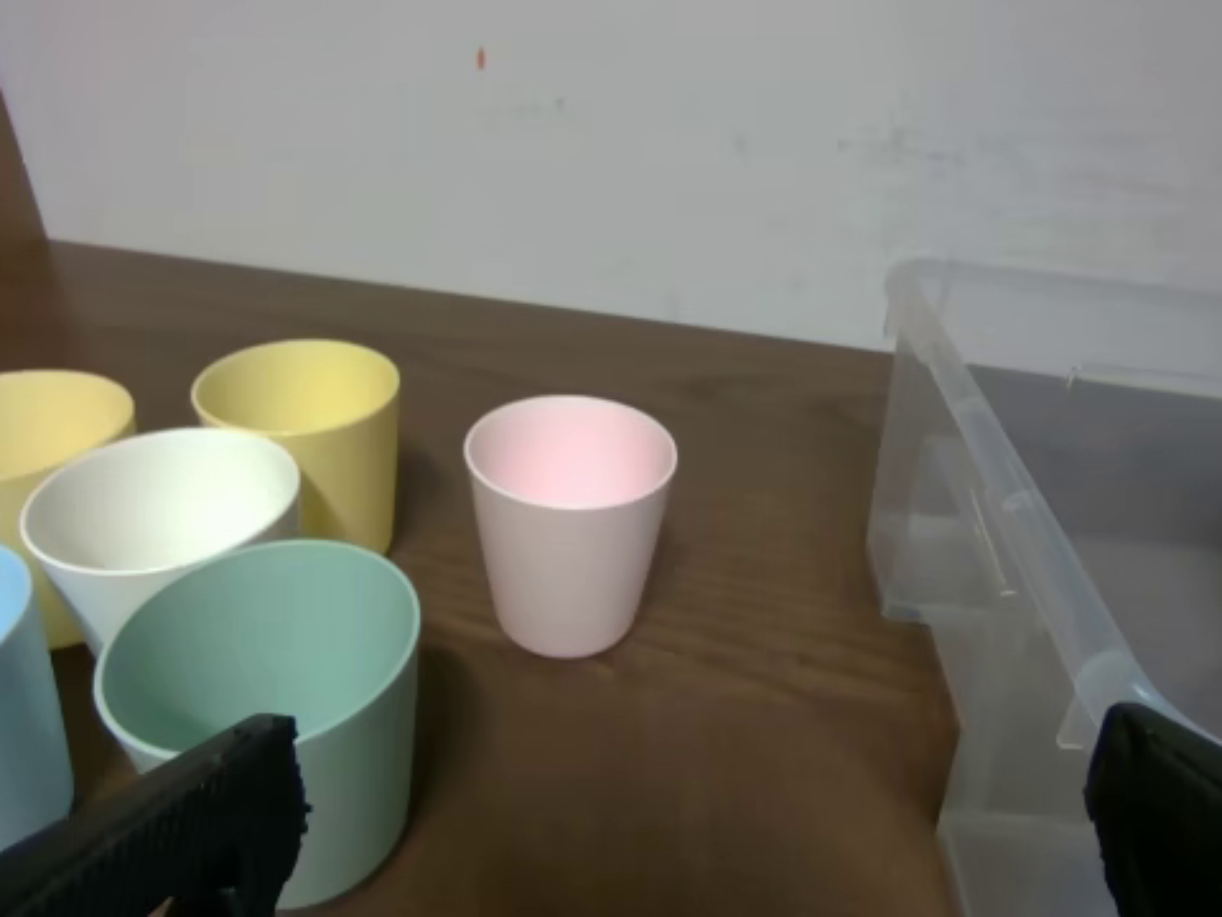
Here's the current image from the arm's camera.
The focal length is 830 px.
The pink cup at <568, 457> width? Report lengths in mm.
~67 mm
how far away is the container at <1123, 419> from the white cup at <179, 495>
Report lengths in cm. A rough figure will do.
~40 cm
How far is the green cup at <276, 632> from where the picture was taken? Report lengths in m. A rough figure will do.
~0.25 m
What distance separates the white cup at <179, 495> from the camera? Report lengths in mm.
~291 mm
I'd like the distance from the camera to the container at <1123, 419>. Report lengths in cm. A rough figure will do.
~39 cm
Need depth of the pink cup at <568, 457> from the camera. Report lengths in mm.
~342 mm
